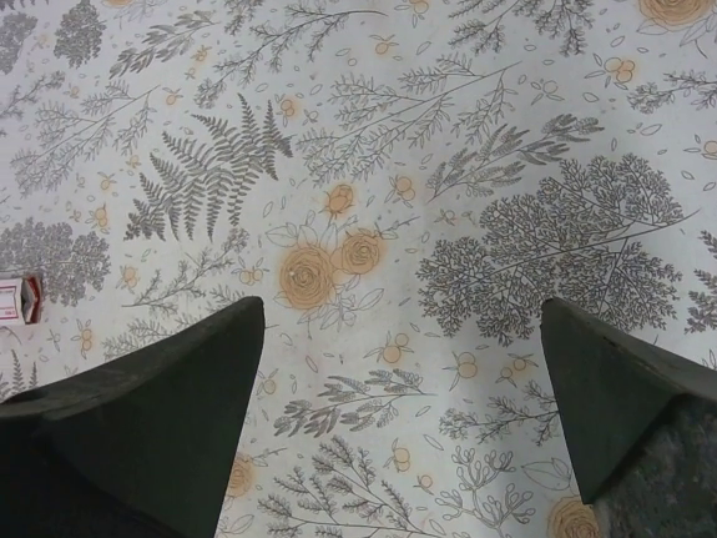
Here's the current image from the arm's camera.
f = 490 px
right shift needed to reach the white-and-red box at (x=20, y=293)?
no
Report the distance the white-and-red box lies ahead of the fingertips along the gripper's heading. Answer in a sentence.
I'd say 136 millimeters.
